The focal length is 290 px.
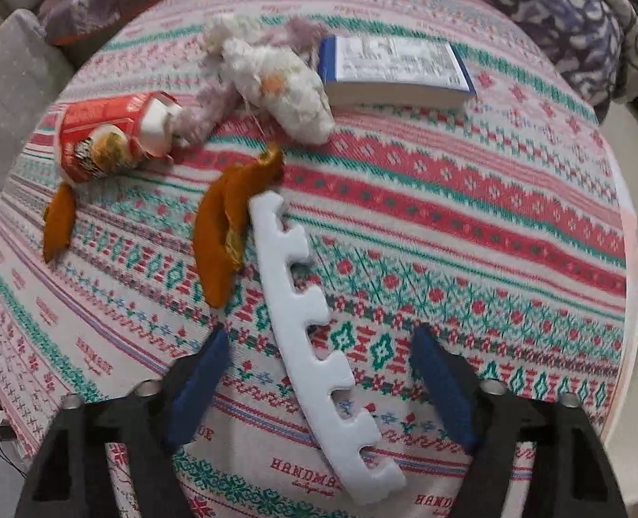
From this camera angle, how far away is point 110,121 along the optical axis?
0.424ft

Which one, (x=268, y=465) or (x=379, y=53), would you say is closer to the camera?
(x=268, y=465)

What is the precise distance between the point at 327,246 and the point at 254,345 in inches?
2.21

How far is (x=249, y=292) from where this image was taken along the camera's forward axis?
131 millimetres

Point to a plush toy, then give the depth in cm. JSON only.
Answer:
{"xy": [275, 80], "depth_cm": 12.9}

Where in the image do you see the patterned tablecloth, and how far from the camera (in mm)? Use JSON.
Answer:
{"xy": [469, 226], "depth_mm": 129}

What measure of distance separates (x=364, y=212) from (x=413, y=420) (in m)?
0.10

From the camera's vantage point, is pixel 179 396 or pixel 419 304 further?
pixel 419 304

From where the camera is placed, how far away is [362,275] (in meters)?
0.13

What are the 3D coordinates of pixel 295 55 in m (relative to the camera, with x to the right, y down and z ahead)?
(-0.013, -0.112, 0.132)

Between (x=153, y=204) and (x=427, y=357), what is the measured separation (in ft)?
0.53

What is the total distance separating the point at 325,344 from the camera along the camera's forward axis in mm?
121

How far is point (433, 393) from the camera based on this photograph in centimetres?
8.9

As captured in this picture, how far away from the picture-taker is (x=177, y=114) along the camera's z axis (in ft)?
0.47

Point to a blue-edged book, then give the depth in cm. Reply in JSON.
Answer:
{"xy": [398, 70], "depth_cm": 14.0}

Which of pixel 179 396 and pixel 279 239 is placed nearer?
pixel 179 396

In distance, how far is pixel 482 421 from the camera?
61mm

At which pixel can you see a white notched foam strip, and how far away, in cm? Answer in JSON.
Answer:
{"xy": [293, 343], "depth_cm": 11.1}

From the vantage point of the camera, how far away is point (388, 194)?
0.14 meters

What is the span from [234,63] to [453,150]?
134mm

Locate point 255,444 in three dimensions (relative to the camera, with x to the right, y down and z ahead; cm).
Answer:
(-2.9, 8.4, 11.0)

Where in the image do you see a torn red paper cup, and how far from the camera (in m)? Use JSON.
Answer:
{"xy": [110, 136], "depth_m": 0.130}
